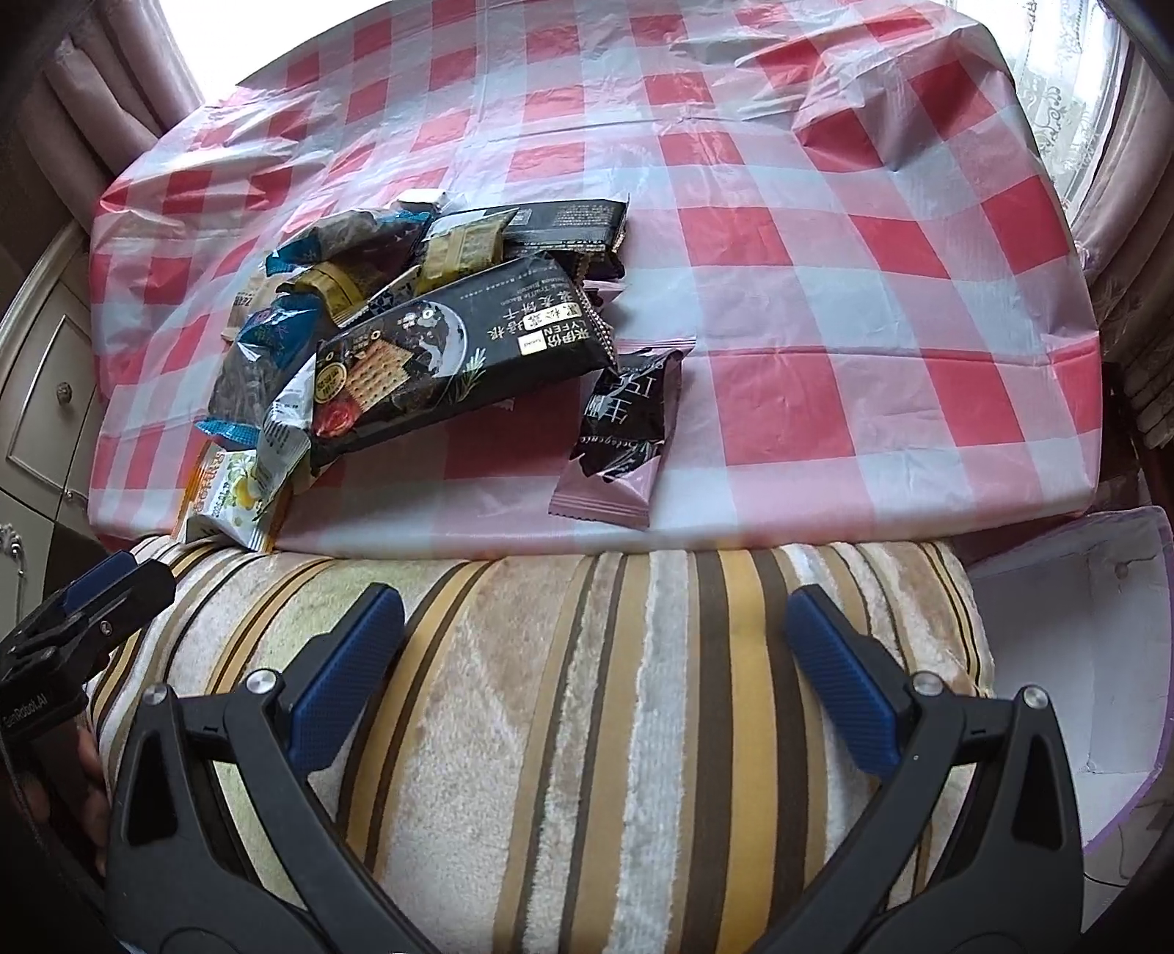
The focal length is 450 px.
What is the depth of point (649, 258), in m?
0.219
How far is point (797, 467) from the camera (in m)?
0.162
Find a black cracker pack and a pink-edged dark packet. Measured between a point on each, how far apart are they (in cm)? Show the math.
Black cracker pack: pixel (456, 353), depth ~ 15.9 cm
Pink-edged dark packet: pixel (624, 441), depth ~ 15.9 cm
Offset in the image plane ~ 7.0 cm
Depth offset = 15.9 - 15.9 = 0.0 cm
Distance = sqrt(offset in the image plane**2 + depth offset**2) = sqrt(7.0**2 + 0.0**2) = 7.0 cm
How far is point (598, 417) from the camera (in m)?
0.160
